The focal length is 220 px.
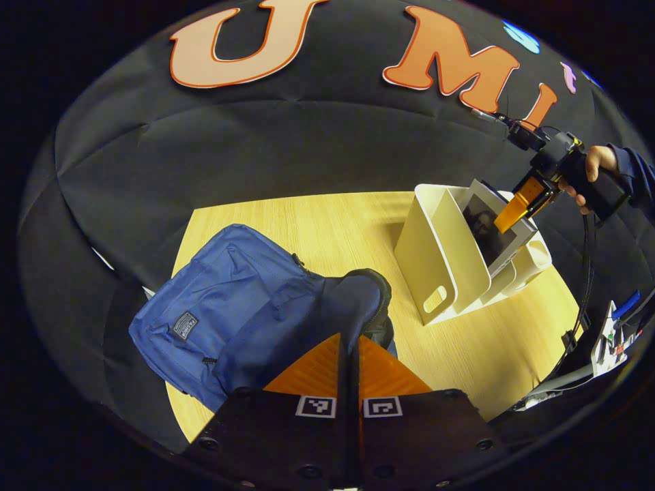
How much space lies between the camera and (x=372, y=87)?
32.6 cm

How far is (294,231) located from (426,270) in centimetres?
31.8

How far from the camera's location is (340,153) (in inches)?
19.00

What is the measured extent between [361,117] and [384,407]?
1.695 ft

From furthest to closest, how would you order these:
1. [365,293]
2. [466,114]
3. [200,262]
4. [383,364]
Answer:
[466,114], [200,262], [365,293], [383,364]

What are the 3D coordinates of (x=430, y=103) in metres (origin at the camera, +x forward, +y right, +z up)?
(0.365, 0.232, 0.383)

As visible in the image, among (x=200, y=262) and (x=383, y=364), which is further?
(x=200, y=262)

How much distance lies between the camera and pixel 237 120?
350mm

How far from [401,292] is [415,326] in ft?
0.301

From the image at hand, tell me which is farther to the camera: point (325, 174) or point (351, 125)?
point (325, 174)

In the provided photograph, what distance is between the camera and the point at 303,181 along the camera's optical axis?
54.6 cm

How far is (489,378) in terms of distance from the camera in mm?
291

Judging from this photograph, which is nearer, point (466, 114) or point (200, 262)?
point (200, 262)

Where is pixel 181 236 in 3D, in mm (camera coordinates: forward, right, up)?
(526, -422, 29)

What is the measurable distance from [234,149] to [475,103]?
2.015 ft

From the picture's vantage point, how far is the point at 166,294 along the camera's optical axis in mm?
251

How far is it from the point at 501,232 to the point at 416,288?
0.211 meters

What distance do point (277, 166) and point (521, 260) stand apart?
2.061ft

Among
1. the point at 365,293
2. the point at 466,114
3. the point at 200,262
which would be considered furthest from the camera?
the point at 466,114

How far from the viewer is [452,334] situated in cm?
37.1

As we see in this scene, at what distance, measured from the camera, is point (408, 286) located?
448 mm

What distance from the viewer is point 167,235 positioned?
1.639ft

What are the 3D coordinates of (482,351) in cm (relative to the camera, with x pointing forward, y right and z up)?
(33.8, 33.8, -26.8)
